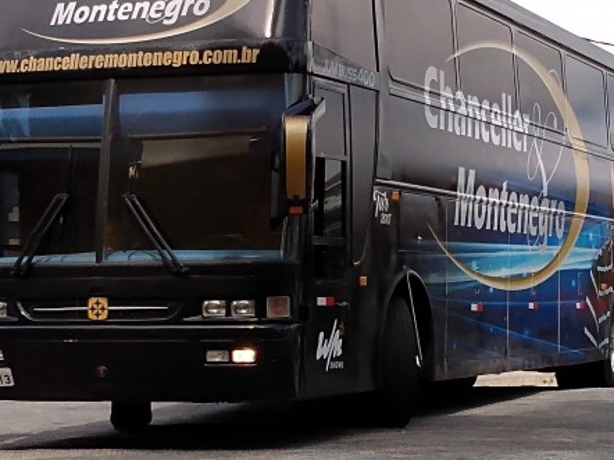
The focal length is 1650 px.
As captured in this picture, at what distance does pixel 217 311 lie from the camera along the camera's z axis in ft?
37.4

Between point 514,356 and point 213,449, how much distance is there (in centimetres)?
545

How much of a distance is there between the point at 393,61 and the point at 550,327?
17.7 feet

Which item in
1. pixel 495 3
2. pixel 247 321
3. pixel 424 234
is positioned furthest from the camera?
pixel 495 3

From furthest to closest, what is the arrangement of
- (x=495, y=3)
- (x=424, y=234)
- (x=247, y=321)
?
(x=495, y=3)
(x=424, y=234)
(x=247, y=321)

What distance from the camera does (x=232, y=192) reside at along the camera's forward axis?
37.5 feet

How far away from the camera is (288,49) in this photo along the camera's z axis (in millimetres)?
11579

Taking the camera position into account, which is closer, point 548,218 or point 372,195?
point 372,195

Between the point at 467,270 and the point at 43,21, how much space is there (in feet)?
16.2

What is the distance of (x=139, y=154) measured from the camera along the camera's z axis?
38.1ft

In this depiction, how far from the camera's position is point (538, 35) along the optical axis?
59.1 feet

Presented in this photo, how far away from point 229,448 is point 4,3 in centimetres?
375

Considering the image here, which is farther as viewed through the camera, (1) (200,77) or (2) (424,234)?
(2) (424,234)

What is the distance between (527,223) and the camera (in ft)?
56.2

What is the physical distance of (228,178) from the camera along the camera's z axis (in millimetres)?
11465

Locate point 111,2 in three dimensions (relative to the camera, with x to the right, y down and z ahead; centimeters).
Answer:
(-144, -168, 1214)

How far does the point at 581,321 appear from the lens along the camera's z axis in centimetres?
1919

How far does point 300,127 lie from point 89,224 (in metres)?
1.90

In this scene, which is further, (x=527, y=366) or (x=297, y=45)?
(x=527, y=366)

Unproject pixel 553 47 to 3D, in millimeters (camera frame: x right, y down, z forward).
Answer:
(2779, -2051, 18567)

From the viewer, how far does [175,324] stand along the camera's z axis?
1146 centimetres

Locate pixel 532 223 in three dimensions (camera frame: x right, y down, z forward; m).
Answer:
(2.37, -0.07, 17.31)

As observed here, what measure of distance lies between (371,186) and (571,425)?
2819mm
